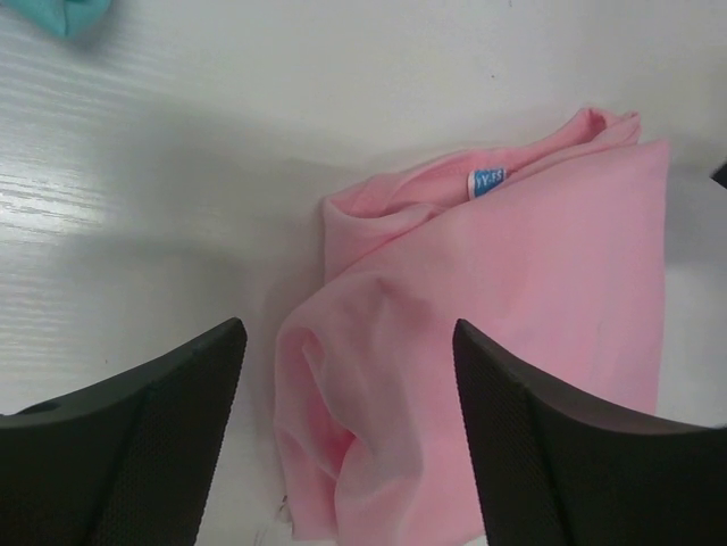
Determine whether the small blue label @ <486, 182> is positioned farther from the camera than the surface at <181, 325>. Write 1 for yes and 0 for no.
1
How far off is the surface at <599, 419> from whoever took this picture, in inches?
Approximately 2.8in
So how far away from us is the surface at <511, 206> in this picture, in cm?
Approximately 19.4cm
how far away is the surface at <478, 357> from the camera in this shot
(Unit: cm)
Approximately 11.6cm
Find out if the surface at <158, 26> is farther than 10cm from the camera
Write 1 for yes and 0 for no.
1
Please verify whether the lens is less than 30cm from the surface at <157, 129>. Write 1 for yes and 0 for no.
1
